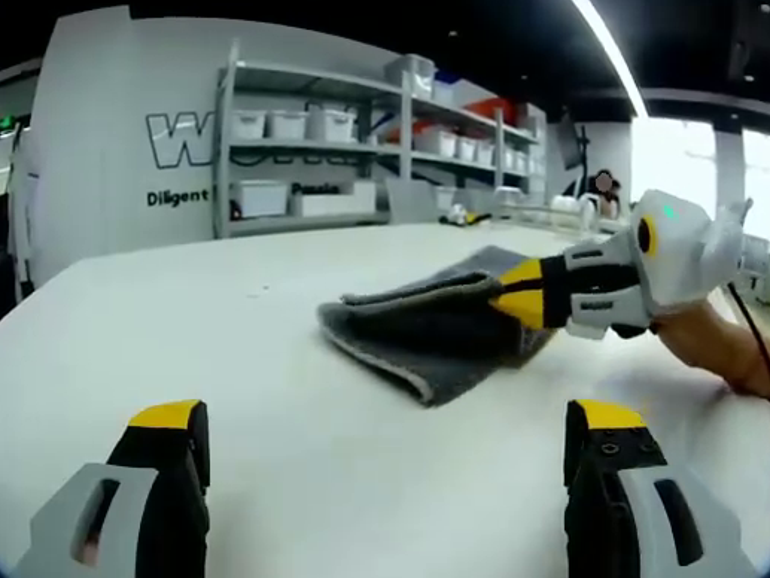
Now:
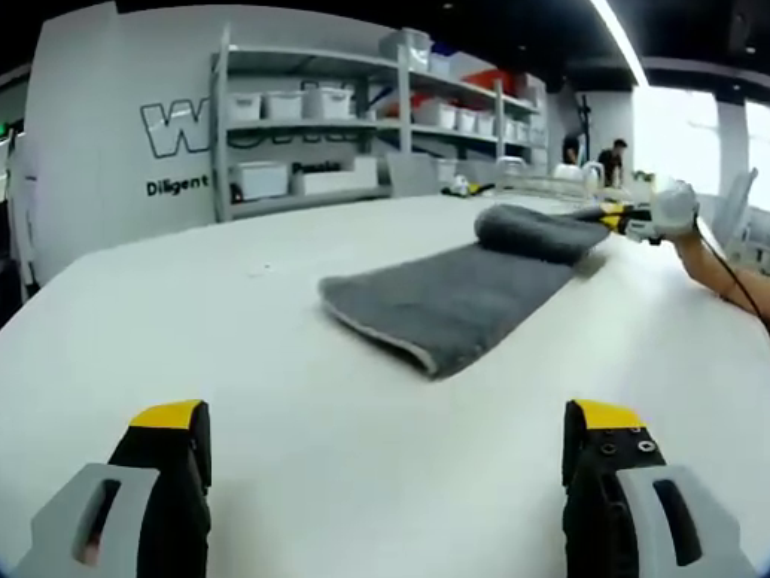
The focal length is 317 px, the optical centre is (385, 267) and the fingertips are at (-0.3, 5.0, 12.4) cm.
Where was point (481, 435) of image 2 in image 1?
[476, 460]
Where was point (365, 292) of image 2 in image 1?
[363, 318]
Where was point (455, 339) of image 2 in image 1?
[450, 368]
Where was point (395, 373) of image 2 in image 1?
[391, 398]
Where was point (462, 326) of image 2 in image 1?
[458, 356]
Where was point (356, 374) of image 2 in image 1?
[353, 397]
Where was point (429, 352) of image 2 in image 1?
[425, 379]
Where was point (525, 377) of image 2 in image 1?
[519, 407]
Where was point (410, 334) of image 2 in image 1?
[406, 361]
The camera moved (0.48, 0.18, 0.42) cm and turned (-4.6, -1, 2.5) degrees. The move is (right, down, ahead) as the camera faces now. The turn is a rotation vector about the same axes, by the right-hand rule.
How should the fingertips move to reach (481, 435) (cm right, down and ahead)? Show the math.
In image 1: (476, 460)
Lens distortion: too large to triangulate
Depth ~ 14.2 cm
Right of the camera ~ 5.0 cm
Down from the camera ~ 8.7 cm
Offset = (right, down, depth) - fingertips = (5.0, 8.7, 14.2) - (-0.3, 5.0, 12.4) = (5.3, 3.7, 1.8) cm
Between the fingers? no
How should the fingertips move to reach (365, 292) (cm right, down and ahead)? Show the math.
In image 1: (363, 318)
Lens distortion: small
Without the rotation = (363, 318) rotated by (4.6, 1, -2.5) degrees = (370, 293)
Disparity in x = 370 - 365 = 5 px, too small to triangulate
Depth ~ 30.0 cm
Right of the camera = (x - centre x) * depth / focal length = (365 - 385) * 30.0 / 317 = -1.9 cm
Down from the camera = (y - centre y) * depth / focal length = (292 - 267) * 30.0 / 317 = 2.4 cm
Offset = (right, down, depth) - fingertips = (-1.9, 2.4, 30.0) - (-0.3, 5.0, 12.4) = (-1.6, -2.6, 17.6) cm
Between the fingers? no
